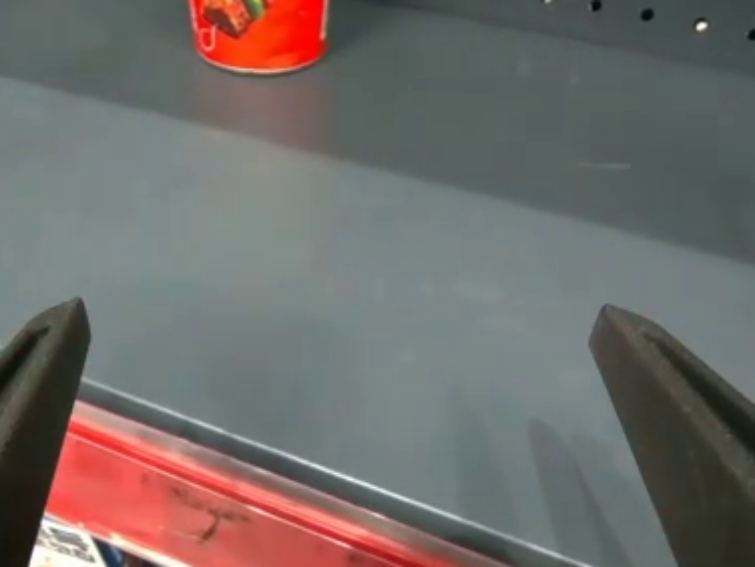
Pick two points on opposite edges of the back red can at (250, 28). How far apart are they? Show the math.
Physical span: about 6.8 cm
Edge pixels: (193, 28), (324, 28)
Span in the image = 324 - 193 = 131 px
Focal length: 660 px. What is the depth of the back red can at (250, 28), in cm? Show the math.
Distance from the camera = focal length * physical span / span in the image = 660 * 6.8 / 131 = 34.3 cm
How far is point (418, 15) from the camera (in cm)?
38.8
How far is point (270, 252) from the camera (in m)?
0.253
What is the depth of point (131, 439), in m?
0.200
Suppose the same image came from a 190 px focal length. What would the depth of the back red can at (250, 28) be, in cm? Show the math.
Distance from the camera = focal length * physical span / span in the image = 190 * 6.8 / 131 = 9.9 cm
